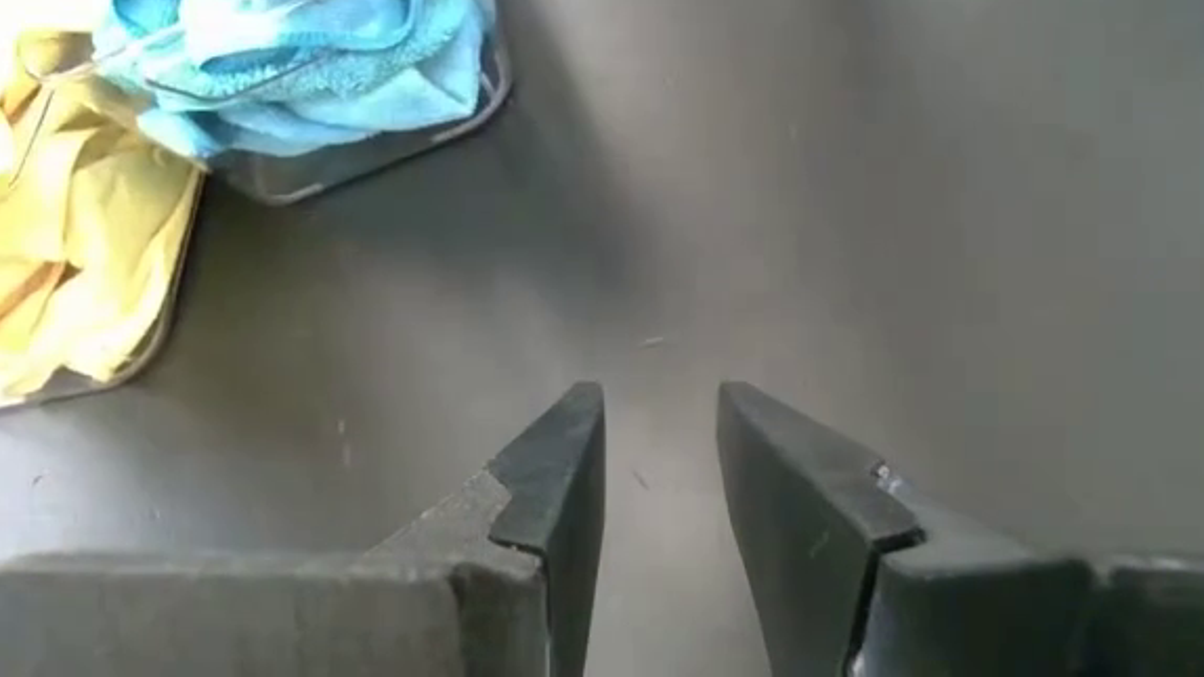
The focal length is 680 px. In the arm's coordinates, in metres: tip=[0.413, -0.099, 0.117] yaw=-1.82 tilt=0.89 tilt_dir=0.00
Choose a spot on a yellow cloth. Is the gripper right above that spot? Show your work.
Yellow cloth: at (47, 281)
Where the gripper would land: (746, 545)
Gap right in the image ~ -0.300 m
Gap up in the image ~ 0.123 m
Image right, in the arm's axes = (cos(yaw), sin(yaw)) = (cos(-1.82), sin(-1.82)) = (-0.247, -0.969)
Image up, in the arm's axes = (-sin(yaw), cos(yaw)) = (0.969, -0.247)
Move = gap right * image right + gap up * image up = -0.300 * (-0.247, -0.969) + 0.123 * (0.969, -0.247) = (0.193, 0.260) m
New position = tip + move = (0.413, -0.099) + (0.193, 0.260) = (0.606, 0.161) m
Distance to move = sqrt(0.193**2 + 0.260**2) = 0.324 m
Lined up (within 0.02 m)? 0.324 >= 0.02, so no
